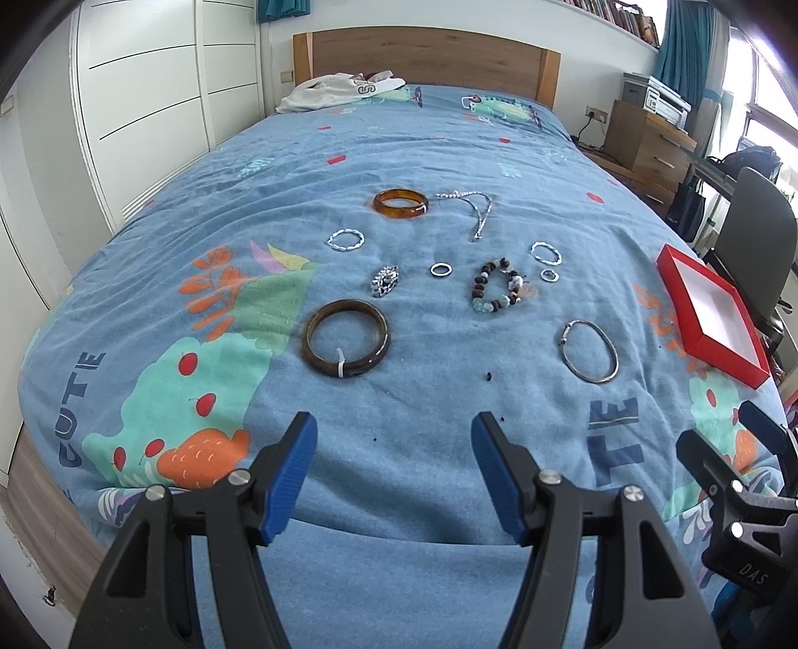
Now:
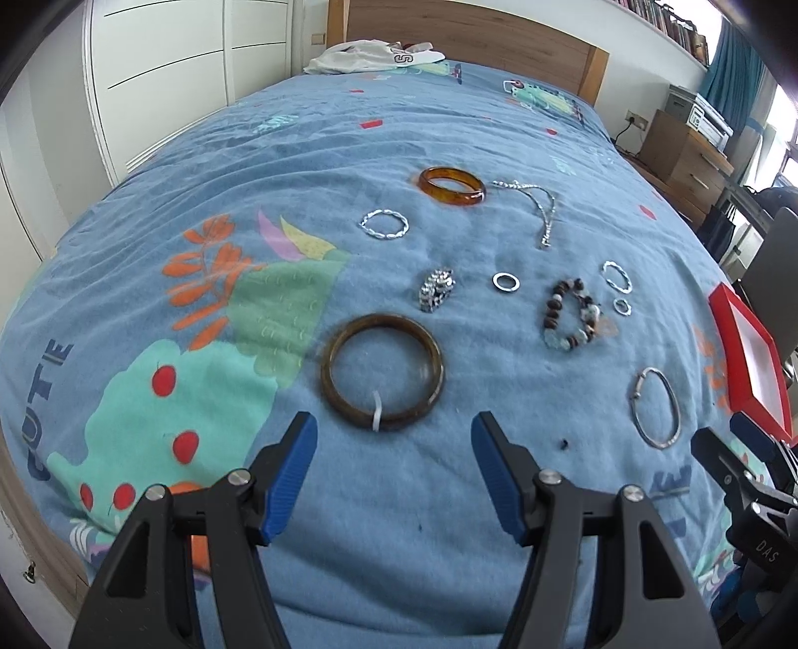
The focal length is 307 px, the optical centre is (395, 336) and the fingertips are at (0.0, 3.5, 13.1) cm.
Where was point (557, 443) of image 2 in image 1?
[483, 376]
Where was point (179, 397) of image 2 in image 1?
[200, 373]
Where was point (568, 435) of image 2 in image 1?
[493, 370]
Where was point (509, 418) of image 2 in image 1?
[442, 362]
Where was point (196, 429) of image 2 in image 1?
[214, 391]
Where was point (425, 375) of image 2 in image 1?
[376, 338]
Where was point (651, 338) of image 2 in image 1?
[580, 296]
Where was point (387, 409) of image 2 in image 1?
[348, 360]
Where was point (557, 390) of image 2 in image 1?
[483, 340]
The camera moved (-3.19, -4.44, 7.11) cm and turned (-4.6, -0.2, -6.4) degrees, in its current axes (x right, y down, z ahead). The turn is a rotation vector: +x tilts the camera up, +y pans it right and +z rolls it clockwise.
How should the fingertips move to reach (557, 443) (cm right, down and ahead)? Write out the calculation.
Same point in image 1: (483, 376)
Lens distortion: too large to triangulate
Depth by eye: about 15.9 cm
Right of the camera: about 9.8 cm
Down from the camera: about 6.5 cm
Offset = (right, down, depth) - fingertips = (9.8, 6.5, 15.9) - (0.0, 3.5, 13.1) = (9.8, 3.0, 2.8) cm
Would the fingertips close on that exact spot? no
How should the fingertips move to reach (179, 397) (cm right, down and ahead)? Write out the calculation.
Same point in image 1: (200, 373)
Lens distortion: too large to triangulate
Depth by eye: about 15.8 cm
Right of the camera: about -13.8 cm
Down from the camera: about 3.9 cm
Offset = (right, down, depth) - fingertips = (-13.8, 3.9, 15.8) - (0.0, 3.5, 13.1) = (-13.8, 0.4, 2.7) cm
Would the fingertips close on that exact spot? no
